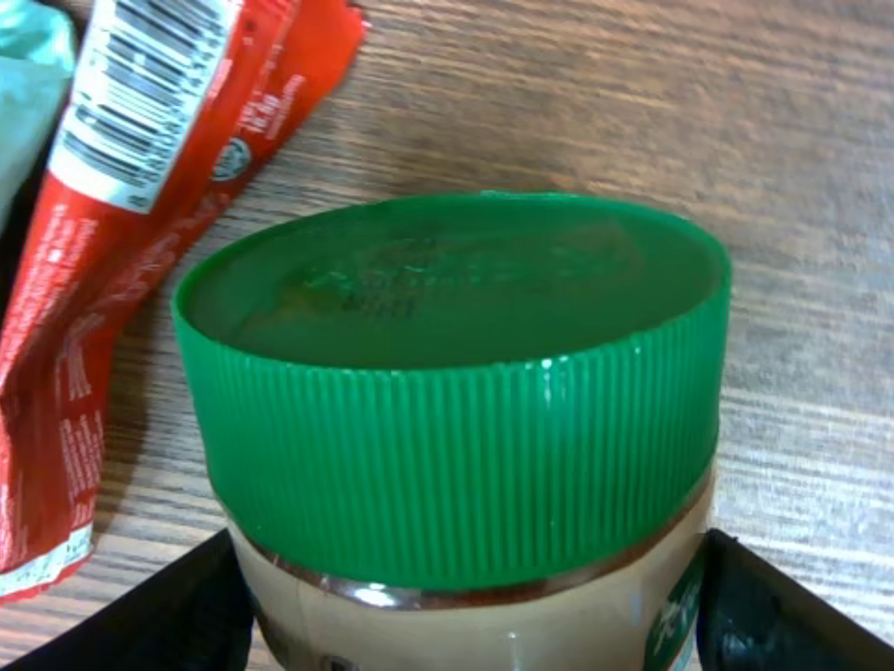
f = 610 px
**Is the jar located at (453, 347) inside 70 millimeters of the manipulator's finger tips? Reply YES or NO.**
YES

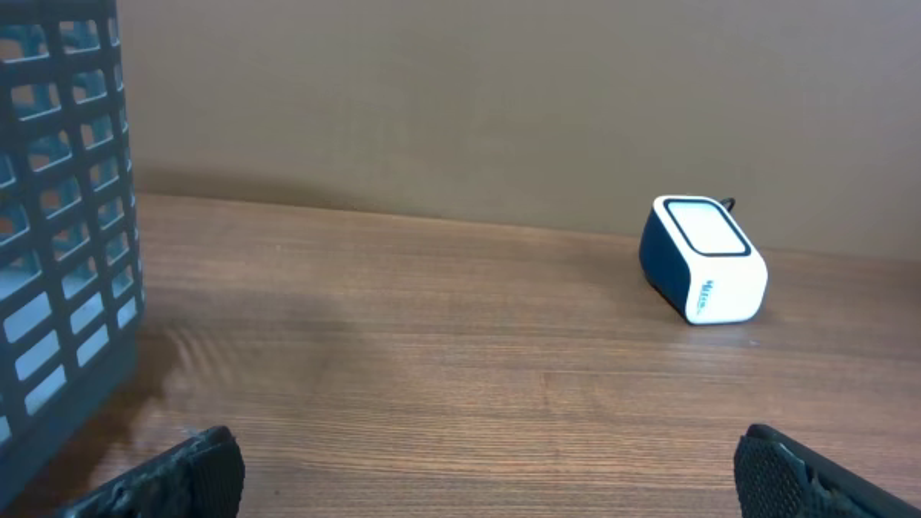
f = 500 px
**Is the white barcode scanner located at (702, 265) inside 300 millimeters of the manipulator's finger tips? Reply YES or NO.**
NO

